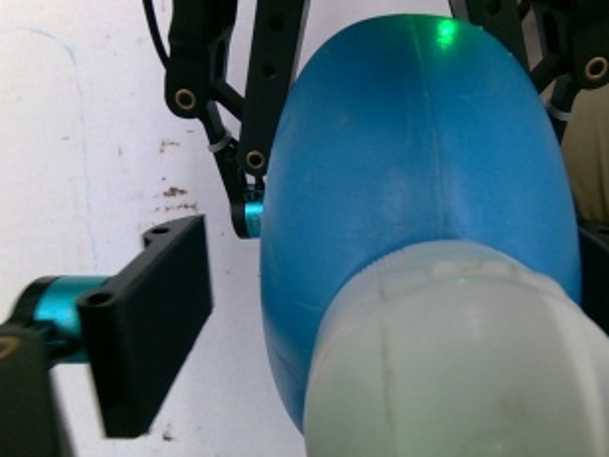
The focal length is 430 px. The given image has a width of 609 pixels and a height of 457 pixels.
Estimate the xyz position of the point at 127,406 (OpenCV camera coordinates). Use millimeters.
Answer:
(-31, 31, 77)

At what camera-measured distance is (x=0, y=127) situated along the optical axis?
31.9 cm

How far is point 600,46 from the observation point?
11.0 cm

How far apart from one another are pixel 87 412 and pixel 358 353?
34.1cm

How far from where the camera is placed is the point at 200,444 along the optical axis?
32.1cm

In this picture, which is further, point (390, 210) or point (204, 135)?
point (204, 135)

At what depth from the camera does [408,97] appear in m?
0.068

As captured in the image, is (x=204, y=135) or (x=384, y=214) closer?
(x=384, y=214)

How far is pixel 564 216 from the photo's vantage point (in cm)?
6.8

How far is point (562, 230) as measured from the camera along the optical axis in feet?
0.223

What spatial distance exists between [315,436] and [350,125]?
4.7 centimetres

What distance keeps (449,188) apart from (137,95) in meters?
0.294

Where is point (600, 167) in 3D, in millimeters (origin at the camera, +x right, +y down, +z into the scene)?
(291, -61, 399)

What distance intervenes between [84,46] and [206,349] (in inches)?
9.04

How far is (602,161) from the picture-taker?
15.60 inches

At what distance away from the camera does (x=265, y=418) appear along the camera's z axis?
315mm

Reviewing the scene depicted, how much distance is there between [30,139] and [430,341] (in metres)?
0.346

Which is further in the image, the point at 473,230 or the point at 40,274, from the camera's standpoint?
the point at 40,274

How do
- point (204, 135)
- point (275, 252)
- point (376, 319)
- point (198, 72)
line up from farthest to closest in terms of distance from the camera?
point (204, 135) → point (198, 72) → point (275, 252) → point (376, 319)

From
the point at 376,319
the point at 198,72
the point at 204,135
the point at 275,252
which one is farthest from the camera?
the point at 204,135

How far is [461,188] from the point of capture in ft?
0.210

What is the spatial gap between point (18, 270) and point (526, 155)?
0.355m

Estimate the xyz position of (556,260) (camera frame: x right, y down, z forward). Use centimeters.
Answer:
(4.1, 0.5, 6.7)
